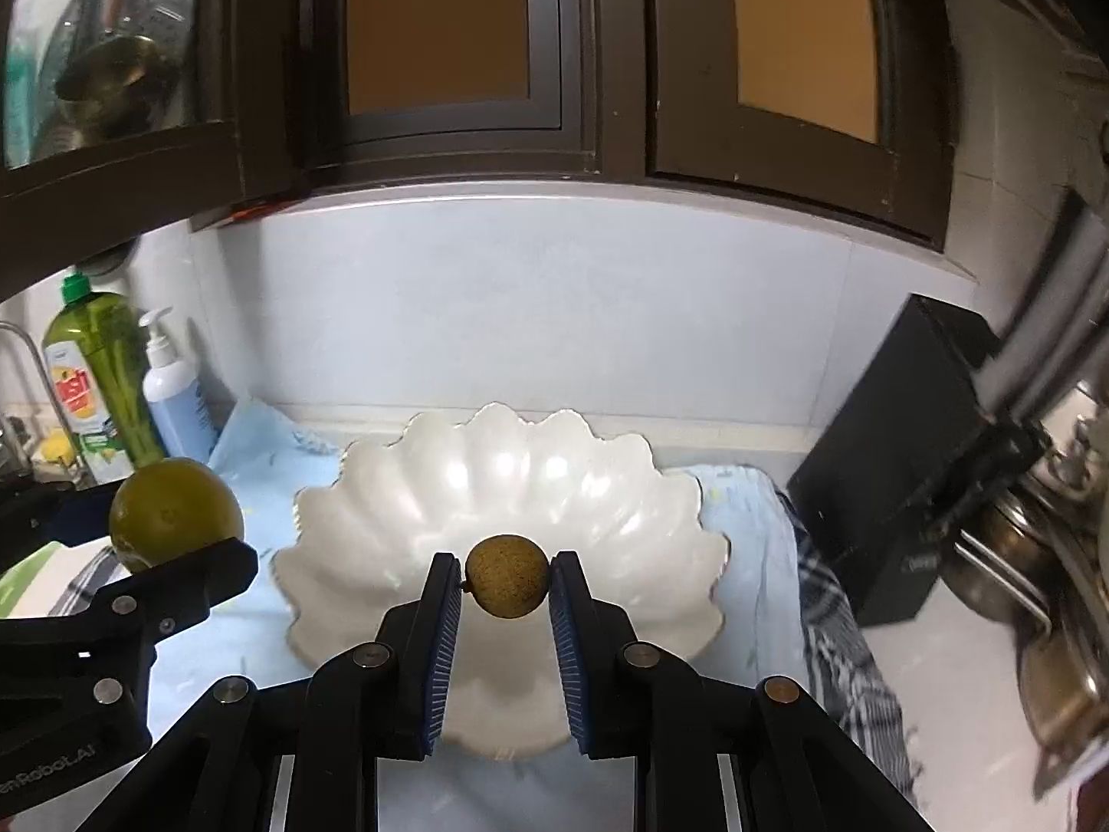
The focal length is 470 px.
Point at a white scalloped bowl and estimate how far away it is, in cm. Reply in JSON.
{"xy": [448, 486], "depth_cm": 38.7}
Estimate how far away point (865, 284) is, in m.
0.303
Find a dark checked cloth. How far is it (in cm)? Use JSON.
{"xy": [848, 687], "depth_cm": 22.5}
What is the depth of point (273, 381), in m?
0.428
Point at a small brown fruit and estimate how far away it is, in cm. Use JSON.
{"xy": [507, 569], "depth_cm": 11.3}
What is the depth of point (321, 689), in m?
0.068
